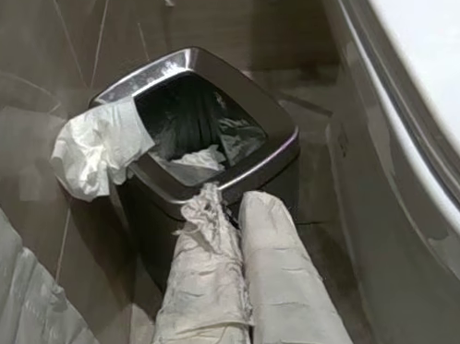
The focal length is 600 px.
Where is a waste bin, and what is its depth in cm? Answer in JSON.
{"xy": [220, 128], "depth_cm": 74.8}
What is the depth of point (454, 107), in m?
0.408
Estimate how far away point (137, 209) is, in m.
0.680
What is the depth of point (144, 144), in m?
0.632
